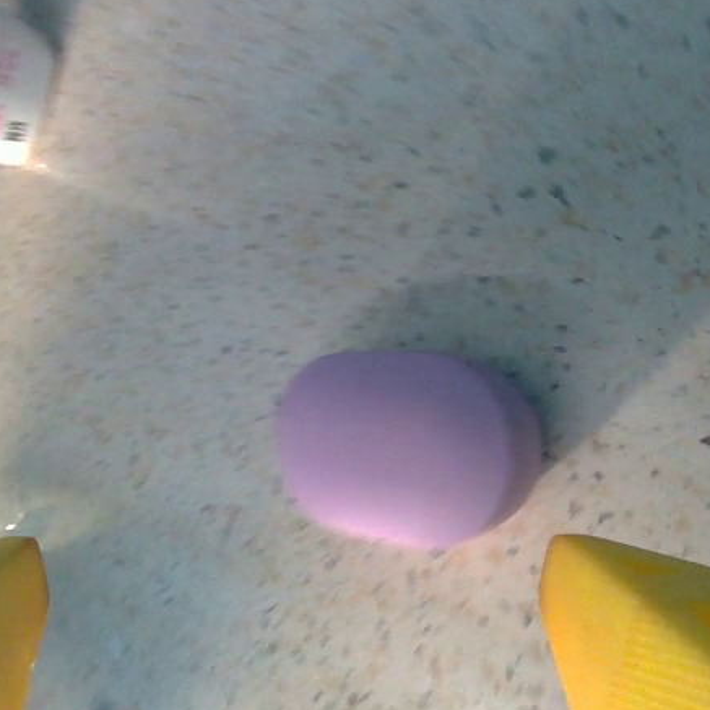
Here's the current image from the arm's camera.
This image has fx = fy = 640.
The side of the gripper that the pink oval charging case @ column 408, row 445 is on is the right.
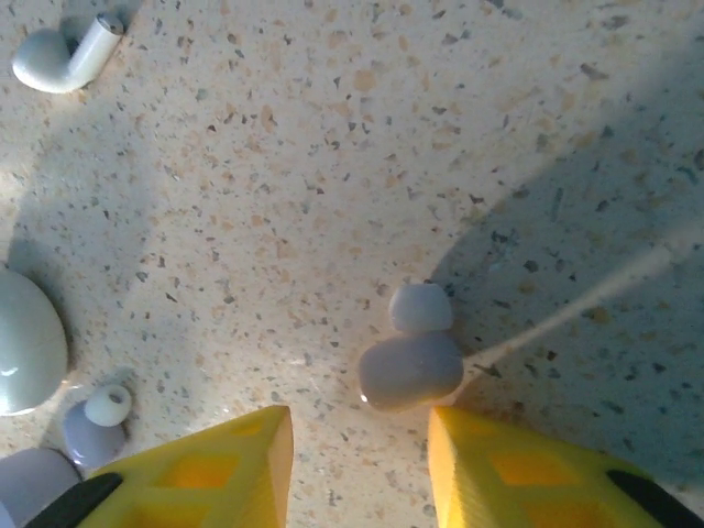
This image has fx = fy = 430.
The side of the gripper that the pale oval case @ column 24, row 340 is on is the left.
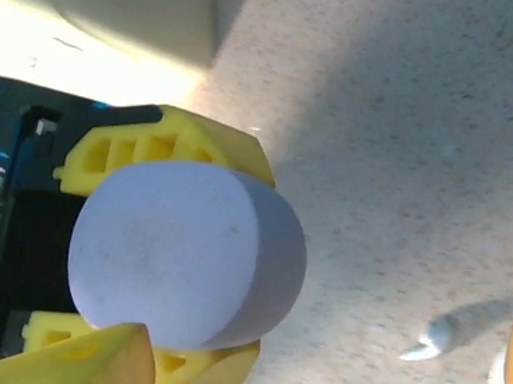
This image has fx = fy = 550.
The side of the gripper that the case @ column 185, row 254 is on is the left.
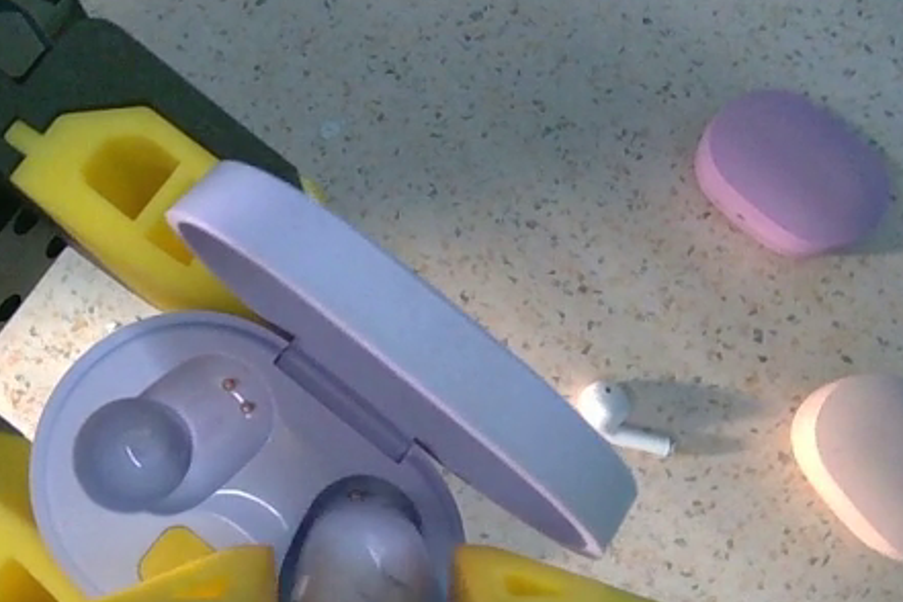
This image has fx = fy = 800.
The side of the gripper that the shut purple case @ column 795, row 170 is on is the right.
